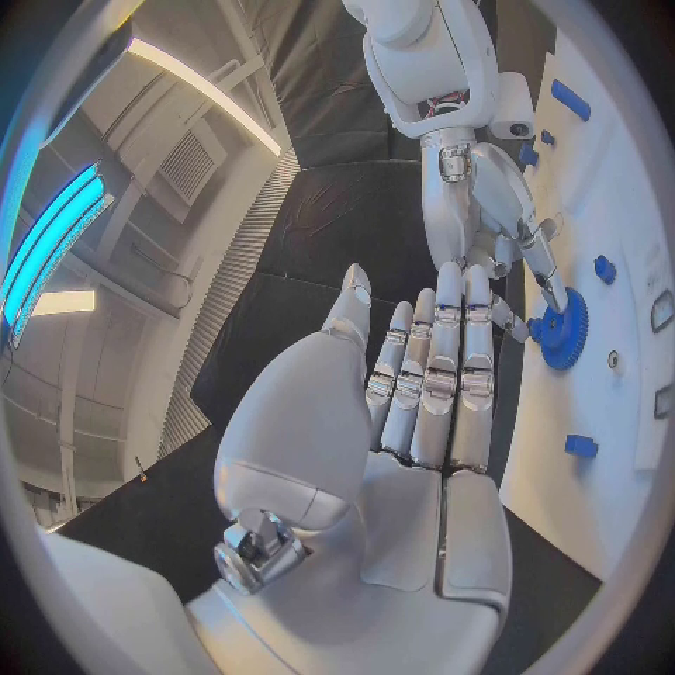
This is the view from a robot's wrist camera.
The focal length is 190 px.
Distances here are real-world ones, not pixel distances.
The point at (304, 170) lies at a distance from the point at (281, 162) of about 50 centimetres.
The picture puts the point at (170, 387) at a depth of 121 centimetres.
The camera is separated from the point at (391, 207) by 87 centimetres.
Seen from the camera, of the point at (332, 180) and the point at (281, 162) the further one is the point at (281, 162).
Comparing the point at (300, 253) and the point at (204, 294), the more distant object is the point at (204, 294).
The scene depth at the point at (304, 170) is 117 centimetres.
